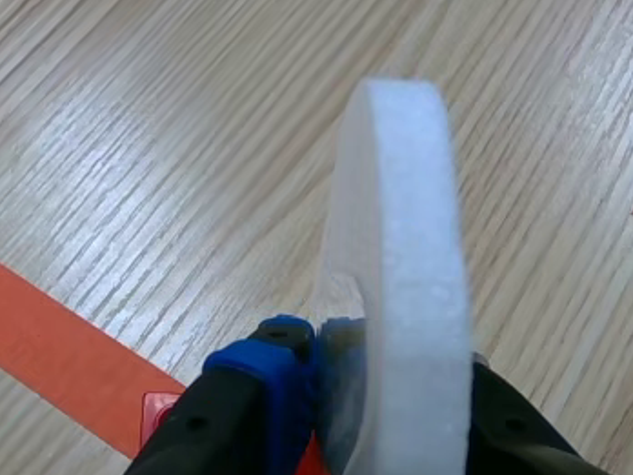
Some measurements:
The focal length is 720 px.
Operator: How far is the leaf-printed foam card seen at (x=399, y=288) from where the picture was taken? I need it in cm. Round it. Answer in a sentence.
Robot: Measured from the camera, the leaf-printed foam card seen at (x=399, y=288) is 9 centimeters away.
Operator: Tell me the distance from the camera to pixel (x=486, y=339). I need it in cm. Round it. Answer in a sentence.
Robot: The estimated depth of pixel (x=486, y=339) from the camera is 16 centimeters.
Operator: i need the depth for pixel (x=442, y=208)
I need it in cm. Round it. Tell me briefly.
Robot: Measured from the camera, pixel (x=442, y=208) is 10 centimeters away.
Operator: Which is nearer in depth, pixel (x=30, y=166) or pixel (x=413, y=168)? Answer in a sentence.
Robot: From the camera's viewpoint, the closer of pixel (x=30, y=166) and pixel (x=413, y=168) is pixel (x=413, y=168).
Operator: Estimate the distance from the camera to pixel (x=151, y=261). I need it in cm. Round it. Tell me briefly.
Robot: The depth of pixel (x=151, y=261) is 17 centimeters.
Operator: Depth of pixel (x=310, y=31) from the viewer? I need it in cm. Round it. Tell me briefly.
Robot: Pixel (x=310, y=31) has a depth from the camera of 20 centimeters.
